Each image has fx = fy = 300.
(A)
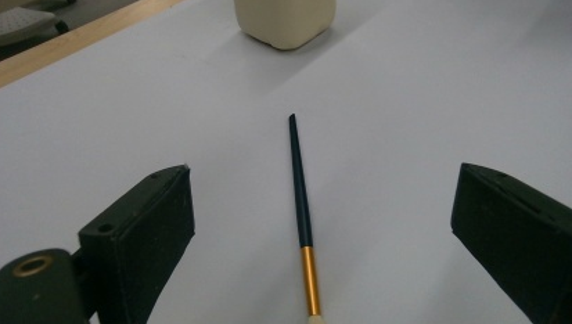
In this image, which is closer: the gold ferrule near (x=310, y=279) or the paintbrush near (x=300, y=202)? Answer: The gold ferrule
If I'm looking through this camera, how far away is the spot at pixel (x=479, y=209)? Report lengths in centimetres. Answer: About 8.2cm
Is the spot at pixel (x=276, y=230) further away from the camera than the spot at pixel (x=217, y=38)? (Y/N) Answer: N
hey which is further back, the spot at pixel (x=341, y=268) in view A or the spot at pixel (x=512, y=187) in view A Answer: The spot at pixel (x=341, y=268) in view A
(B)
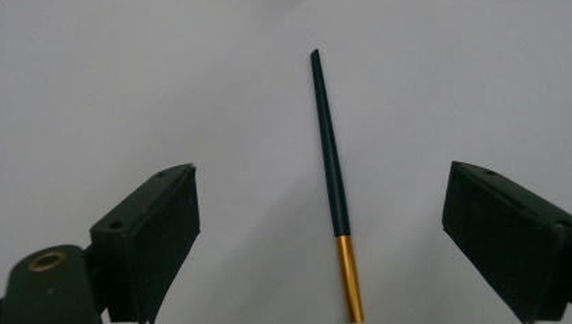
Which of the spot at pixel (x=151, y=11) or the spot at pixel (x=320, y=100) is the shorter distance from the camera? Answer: The spot at pixel (x=320, y=100)
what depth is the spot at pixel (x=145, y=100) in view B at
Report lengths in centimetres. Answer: About 18.4cm
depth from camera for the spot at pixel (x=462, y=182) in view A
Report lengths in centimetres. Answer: About 8.7cm
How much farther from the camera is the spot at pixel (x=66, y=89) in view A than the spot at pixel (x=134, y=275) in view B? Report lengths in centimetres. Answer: 21.2cm
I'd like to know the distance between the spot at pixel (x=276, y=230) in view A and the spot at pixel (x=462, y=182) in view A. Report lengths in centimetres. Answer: About 11.7cm
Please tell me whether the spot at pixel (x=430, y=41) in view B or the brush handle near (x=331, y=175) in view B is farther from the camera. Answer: The spot at pixel (x=430, y=41) in view B
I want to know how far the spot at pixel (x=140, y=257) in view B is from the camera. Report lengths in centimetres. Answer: About 6.6cm
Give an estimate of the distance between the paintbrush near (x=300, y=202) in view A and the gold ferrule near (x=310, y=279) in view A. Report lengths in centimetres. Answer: About 4.7cm
